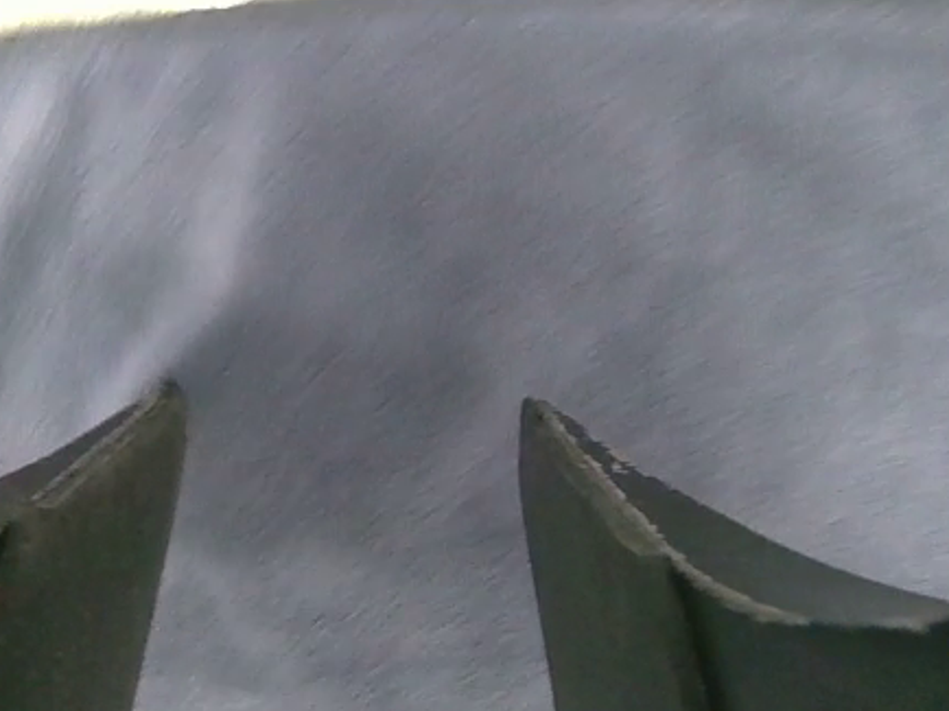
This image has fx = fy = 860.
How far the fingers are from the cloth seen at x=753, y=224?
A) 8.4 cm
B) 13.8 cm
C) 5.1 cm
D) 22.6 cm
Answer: A
